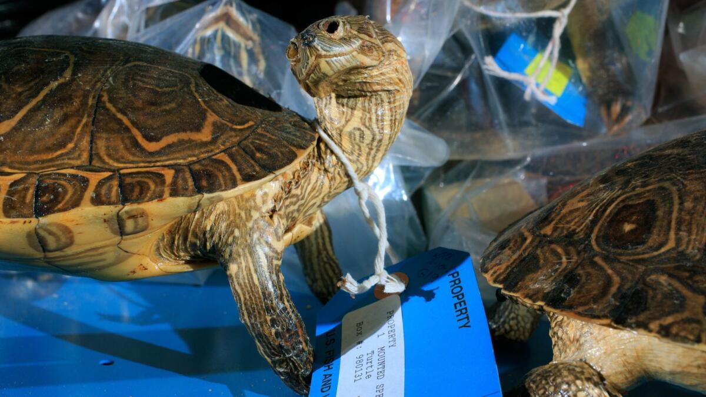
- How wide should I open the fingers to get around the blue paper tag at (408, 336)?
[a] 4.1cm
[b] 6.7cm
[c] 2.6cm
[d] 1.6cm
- b
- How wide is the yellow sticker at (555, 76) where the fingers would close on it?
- 1.7cm.
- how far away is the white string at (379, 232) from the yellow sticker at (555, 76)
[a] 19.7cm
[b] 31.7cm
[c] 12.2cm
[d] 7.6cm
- a
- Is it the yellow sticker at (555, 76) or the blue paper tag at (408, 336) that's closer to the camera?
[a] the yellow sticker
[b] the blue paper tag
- b
